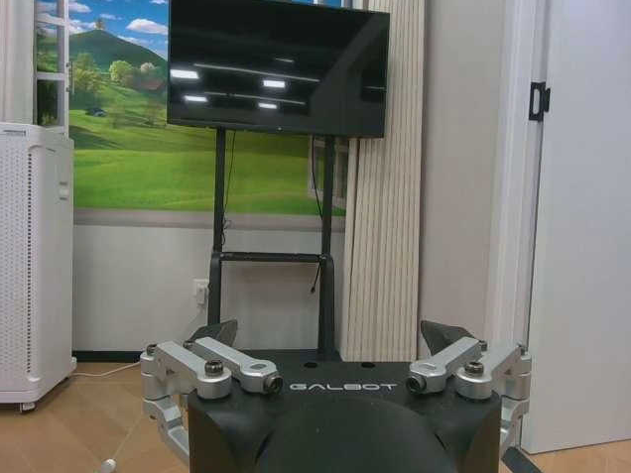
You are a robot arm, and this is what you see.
What's the distance between the white door at pixel (583, 226) and the TV at pixel (277, 64)? In m, please. Answer in JSON.

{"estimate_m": 1.34}

What's the distance between point (463, 209) and point (337, 272)? In m, please. Answer in JSON.

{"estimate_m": 0.70}

What's the distance between point (322, 266) and point (537, 209)? In m, please. Answer in JSON.

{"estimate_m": 0.96}

What's the distance between point (509, 215) and point (27, 196)? In m, please. Answer in JSON.

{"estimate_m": 1.67}

